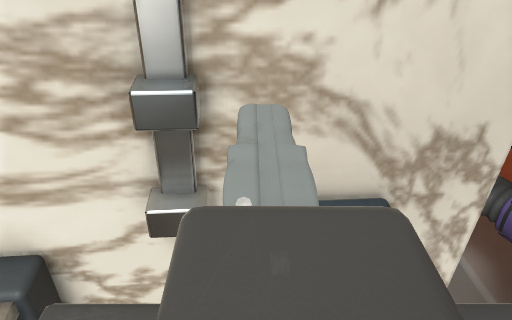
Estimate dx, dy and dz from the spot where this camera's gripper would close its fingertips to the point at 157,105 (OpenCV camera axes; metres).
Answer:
(-0.068, -0.018, 0.077)

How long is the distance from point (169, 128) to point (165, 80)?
33 millimetres

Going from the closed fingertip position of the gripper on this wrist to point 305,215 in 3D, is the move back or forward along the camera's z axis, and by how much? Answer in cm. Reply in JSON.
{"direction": "back", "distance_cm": 11.8}

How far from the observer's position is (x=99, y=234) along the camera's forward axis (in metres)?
0.344

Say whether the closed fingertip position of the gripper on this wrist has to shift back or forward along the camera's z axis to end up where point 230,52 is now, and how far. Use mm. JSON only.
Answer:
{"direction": "forward", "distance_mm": 96}

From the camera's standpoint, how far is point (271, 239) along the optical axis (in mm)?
45

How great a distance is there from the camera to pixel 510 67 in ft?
0.952

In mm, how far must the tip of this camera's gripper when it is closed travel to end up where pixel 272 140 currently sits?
35

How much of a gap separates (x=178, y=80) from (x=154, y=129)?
37mm

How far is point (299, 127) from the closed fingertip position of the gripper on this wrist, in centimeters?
13.8

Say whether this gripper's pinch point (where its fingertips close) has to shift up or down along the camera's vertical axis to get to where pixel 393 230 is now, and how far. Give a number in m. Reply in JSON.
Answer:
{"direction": "down", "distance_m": 0.026}

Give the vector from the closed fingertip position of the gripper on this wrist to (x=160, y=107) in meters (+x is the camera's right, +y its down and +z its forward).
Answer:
(-0.066, -0.017, 0.078)

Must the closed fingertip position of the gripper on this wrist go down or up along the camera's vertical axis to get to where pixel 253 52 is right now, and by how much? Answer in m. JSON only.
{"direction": "up", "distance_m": 0.059}

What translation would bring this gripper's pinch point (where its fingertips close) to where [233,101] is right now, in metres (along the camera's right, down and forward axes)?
(-0.020, -0.027, 0.117)

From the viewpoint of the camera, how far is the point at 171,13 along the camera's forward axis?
0.772 ft

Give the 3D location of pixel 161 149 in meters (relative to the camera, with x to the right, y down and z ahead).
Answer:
(-0.073, -0.008, 0.288)

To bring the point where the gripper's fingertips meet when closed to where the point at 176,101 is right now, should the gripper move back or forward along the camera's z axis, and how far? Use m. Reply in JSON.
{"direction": "forward", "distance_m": 0.076}

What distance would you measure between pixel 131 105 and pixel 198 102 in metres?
0.045

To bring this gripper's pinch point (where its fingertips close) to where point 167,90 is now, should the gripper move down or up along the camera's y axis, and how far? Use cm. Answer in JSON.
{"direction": "up", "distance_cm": 2.7}

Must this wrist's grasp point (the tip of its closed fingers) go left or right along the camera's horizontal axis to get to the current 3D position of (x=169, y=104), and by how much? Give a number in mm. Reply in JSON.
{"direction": "left", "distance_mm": 60}
